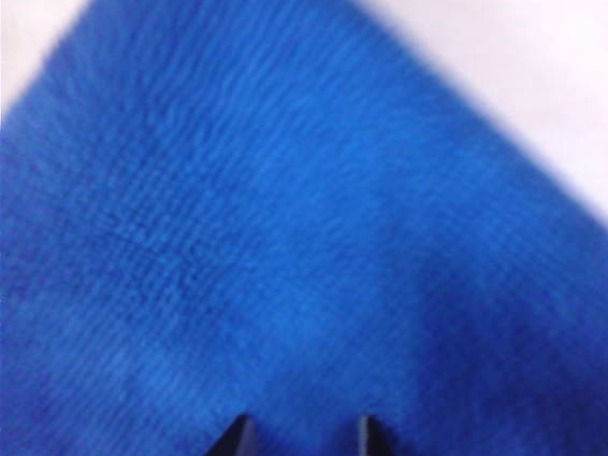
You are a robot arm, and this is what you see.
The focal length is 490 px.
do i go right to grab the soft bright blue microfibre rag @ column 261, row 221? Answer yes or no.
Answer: no
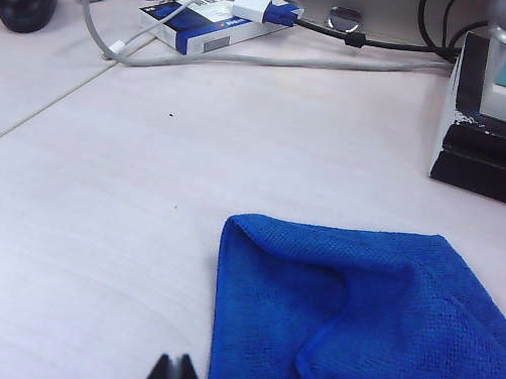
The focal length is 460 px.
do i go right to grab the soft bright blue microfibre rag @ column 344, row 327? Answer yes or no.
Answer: yes
